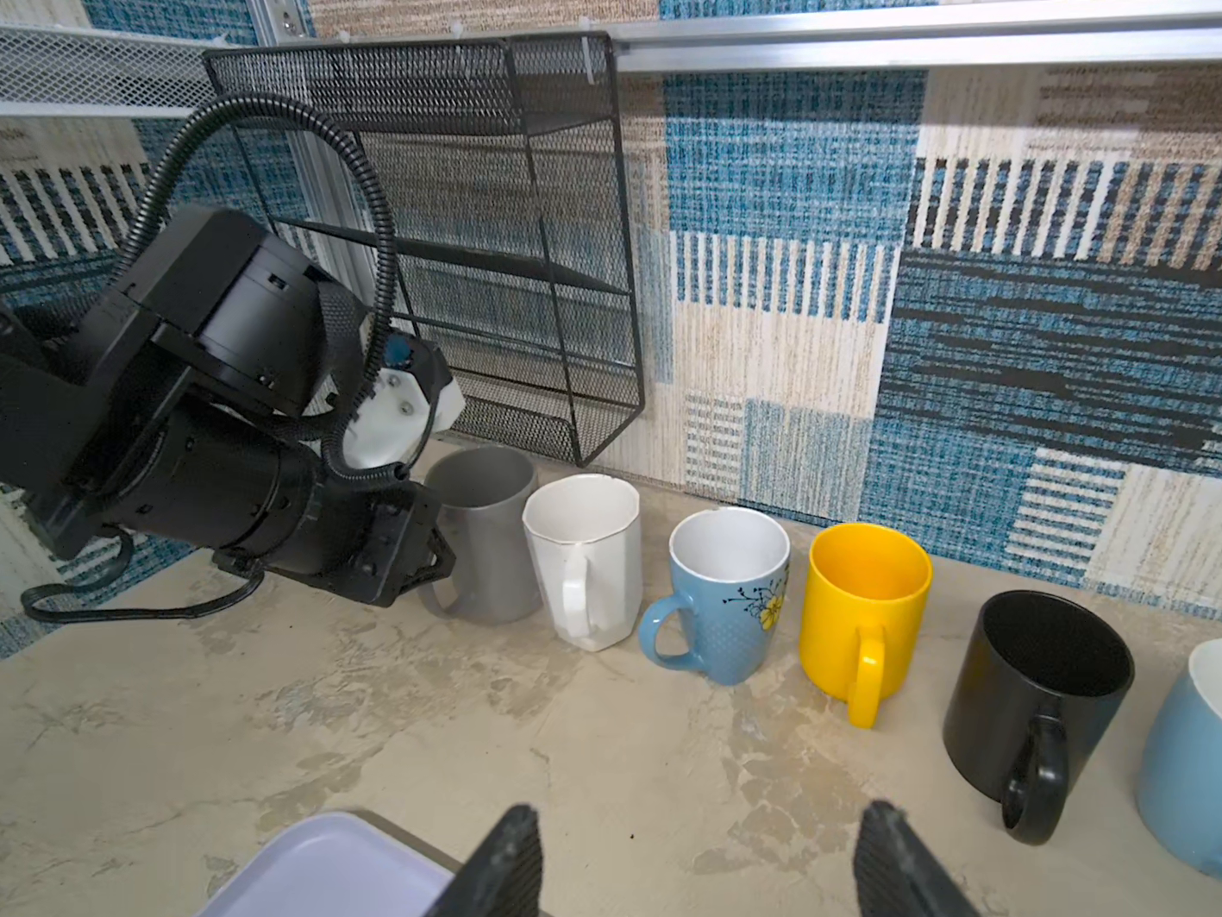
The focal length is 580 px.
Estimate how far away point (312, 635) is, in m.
0.484
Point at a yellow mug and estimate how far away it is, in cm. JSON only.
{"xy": [873, 569], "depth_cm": 43.3}
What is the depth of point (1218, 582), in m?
0.499
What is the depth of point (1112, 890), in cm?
32.2
